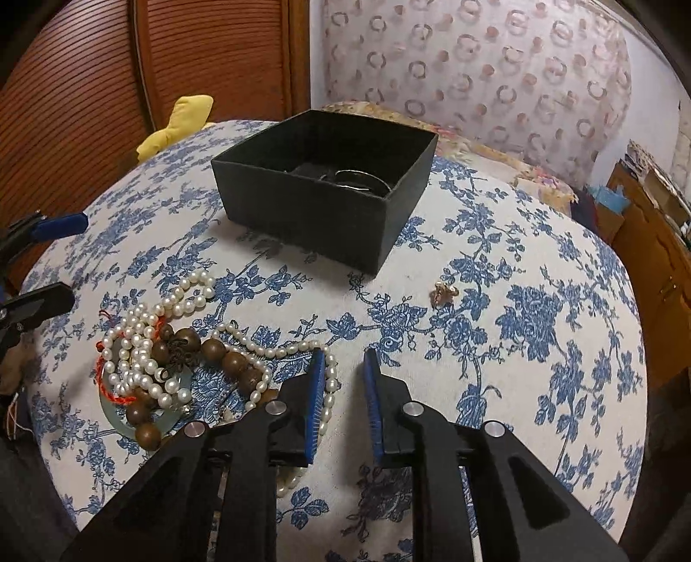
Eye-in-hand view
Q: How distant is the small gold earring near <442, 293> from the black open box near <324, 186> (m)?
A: 0.094
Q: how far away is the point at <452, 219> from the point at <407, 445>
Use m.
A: 0.186
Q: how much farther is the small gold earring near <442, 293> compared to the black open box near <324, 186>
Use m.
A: 0.029
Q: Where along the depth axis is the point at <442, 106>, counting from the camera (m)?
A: 1.486
